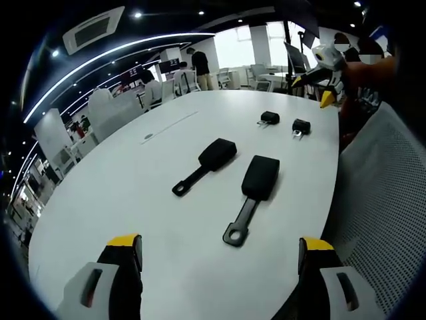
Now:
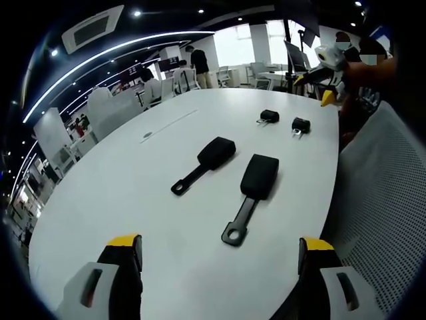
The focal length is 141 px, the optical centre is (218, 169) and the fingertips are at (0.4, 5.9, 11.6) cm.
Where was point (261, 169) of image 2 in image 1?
[262, 170]
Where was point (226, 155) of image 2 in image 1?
[227, 156]
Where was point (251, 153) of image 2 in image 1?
[252, 154]
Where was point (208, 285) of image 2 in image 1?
[205, 285]
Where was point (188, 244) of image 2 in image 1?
[186, 245]
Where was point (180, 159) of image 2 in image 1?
[180, 160]
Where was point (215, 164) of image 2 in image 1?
[216, 165]
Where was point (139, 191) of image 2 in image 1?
[139, 193]
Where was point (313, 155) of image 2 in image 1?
[311, 158]
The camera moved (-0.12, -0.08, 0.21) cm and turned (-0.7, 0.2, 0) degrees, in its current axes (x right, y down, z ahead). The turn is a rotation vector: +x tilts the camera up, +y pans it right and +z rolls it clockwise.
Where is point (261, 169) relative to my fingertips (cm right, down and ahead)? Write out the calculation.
Same point in image 1: (262, 170)
Lens distortion: small
Corrected for the turn = (262, 170) rotated by (0.7, -0.2, 0) degrees = (261, 168)
Parallax in y = 168 − 169 = -1 px, too small to triangulate
Depth by eye ≈ 21.6 cm
Right of the camera ≈ 6.9 cm
Down from the camera ≈ 0.0 cm
From the fingertips = (right, down, depth) − fingertips = (6.9, 0.0, 21.6) − (0.4, 5.9, 11.6) = (6.5, -5.9, 10.0) cm
Would the fingertips close on that exact spot? no
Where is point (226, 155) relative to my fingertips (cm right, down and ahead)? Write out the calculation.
Same point in image 1: (227, 156)
Lens distortion: small
Corrected for the turn = (227, 156) rotated by (0.7, -0.2, 0) degrees = (227, 154)
Parallax in x = 227 − 226 = 1 px, too small to triangulate
Depth by eye ≈ 28.0 cm
Right of the camera = (x − centre x) × depth ÷ focal length = (226 − 218) × 28.0 ÷ 141 = 1.6 cm
Down from the camera = (y − centre y) × depth ÷ focal length = (155 − 169) × 28.0 ÷ 141 = -2.8 cm
From the fingertips = (right, down, depth) − fingertips = (1.6, -2.8, 28.0) − (0.4, 5.9, 11.6) = (1.2, -8.7, 16.4) cm
Would the fingertips close on that exact spot? no
